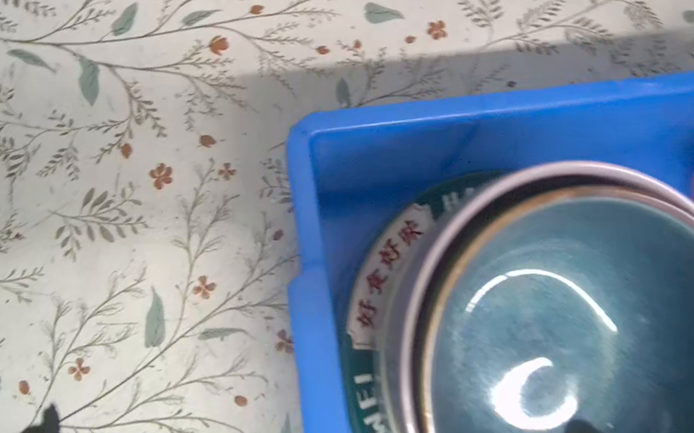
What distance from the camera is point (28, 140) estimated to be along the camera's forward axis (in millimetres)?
337

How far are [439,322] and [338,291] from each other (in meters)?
0.141

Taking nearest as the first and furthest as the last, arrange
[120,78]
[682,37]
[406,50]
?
[120,78] → [406,50] → [682,37]

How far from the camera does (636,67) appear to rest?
1.344ft

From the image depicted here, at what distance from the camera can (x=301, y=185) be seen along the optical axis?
0.253m

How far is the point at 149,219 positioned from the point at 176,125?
0.067m

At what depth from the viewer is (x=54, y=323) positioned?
1.029 feet

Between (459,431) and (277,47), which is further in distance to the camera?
(277,47)

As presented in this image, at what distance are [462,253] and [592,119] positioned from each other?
0.522ft

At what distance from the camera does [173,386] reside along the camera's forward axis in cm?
31.5

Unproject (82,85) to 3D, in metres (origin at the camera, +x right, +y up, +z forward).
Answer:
(-0.196, 0.091, 0.351)

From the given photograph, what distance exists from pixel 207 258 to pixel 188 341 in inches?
1.96

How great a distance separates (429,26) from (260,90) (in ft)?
0.470

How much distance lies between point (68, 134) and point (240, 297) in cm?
16.5

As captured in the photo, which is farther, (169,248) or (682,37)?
(682,37)

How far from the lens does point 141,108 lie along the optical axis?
1.157ft

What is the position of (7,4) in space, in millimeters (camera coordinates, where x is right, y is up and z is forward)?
(-264, 154, 358)

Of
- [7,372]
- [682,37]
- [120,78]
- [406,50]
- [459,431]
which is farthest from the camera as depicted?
[682,37]

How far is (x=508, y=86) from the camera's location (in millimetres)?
393

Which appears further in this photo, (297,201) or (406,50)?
(406,50)

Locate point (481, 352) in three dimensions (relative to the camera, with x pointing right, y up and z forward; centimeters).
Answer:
(6.2, -5.9, 25.6)

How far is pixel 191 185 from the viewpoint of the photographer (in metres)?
0.345

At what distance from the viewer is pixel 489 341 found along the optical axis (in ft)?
0.842
